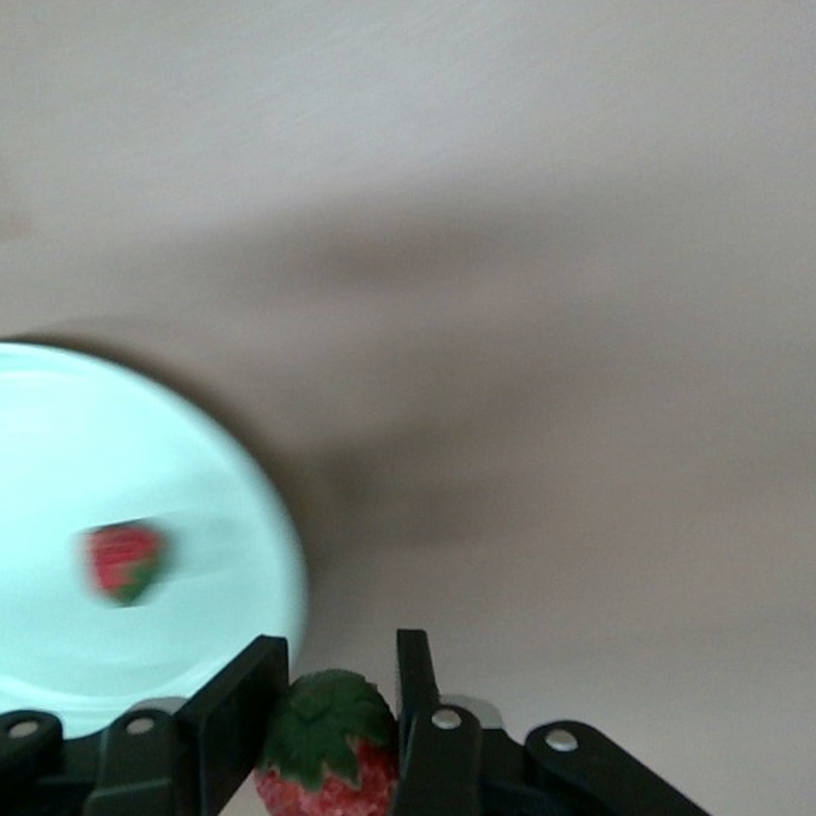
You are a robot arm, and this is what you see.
> Is the width of the strawberry near column 125, row 550 above 51 mm? Write 1 for yes and 0 for no.
0
> If I'm looking through this camera, how far away is the strawberry near column 125, row 550 in mm? No need to be exact.
about 260 mm
